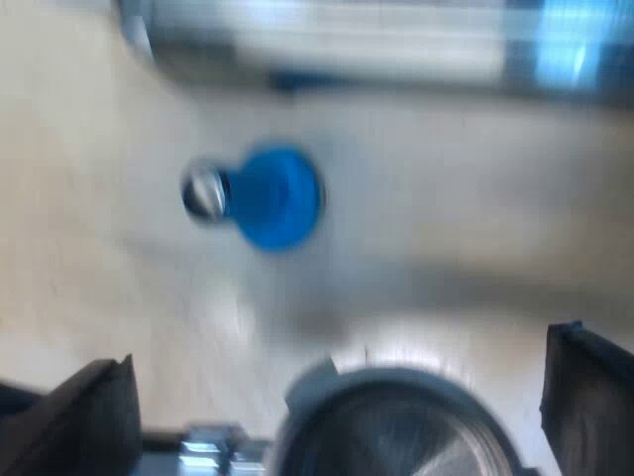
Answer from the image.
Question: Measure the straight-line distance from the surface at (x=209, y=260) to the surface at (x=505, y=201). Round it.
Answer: It comes to 0.16 meters.

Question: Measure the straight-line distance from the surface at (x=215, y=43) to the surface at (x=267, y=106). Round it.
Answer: It comes to 0.06 meters.

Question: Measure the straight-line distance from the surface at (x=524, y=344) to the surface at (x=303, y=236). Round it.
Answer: It comes to 0.12 meters.

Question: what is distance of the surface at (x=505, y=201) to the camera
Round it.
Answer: Approximately 0.27 meters.

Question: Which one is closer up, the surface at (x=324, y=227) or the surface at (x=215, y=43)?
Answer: That would be the surface at (x=215, y=43).

